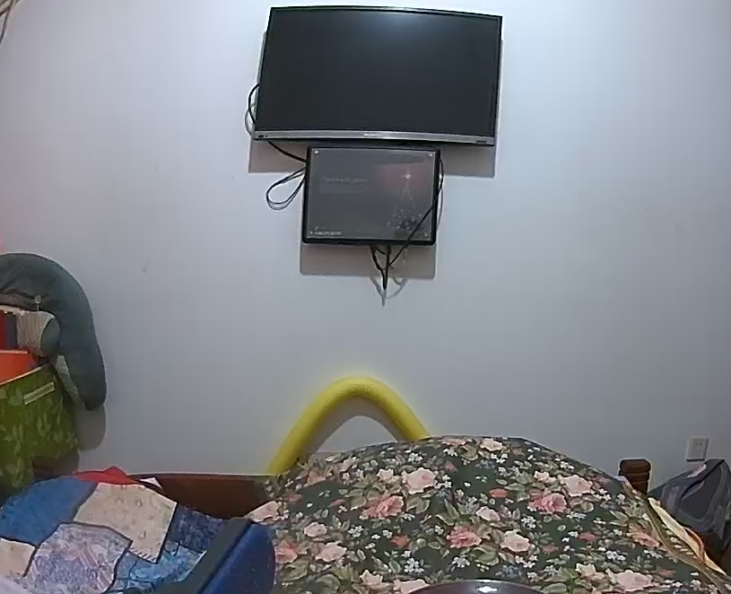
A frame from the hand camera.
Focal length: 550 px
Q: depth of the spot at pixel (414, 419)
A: 1.71 metres
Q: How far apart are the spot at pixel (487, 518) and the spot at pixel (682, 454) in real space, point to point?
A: 1.44 metres
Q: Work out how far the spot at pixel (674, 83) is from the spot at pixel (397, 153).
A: 1.01 metres
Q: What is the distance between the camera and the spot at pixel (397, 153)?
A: 1.59 metres
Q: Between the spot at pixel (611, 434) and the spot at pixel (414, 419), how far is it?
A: 0.70 metres
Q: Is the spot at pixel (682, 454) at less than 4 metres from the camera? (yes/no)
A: Yes
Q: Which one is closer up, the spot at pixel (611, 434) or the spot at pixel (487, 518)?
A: The spot at pixel (487, 518)
